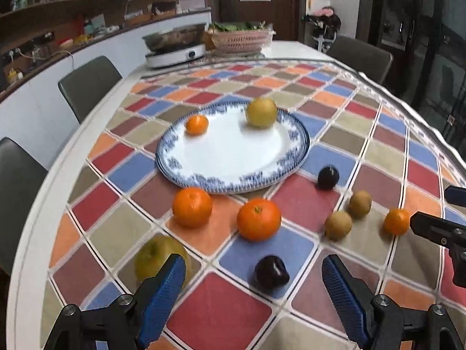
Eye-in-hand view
If motion from the hotpot cooker's position to the yellow pear near (261, 113)'s position continued one more equal step, would it end up to the right or left of the yellow pear near (261, 113)?
right
A person stands in front of the camera, facing it. Which of their hands, left or right, is nearer to the green pear near (158, 259)?
right
If you trim the photo inward from its left edge, which gets cut off first, the hotpot cooker or the yellow pear near (261, 113)?
the hotpot cooker
If you counted objects on each side of the photo's vertical midline, which side's count, right or left, would leave out the green pear near (158, 259)?
right
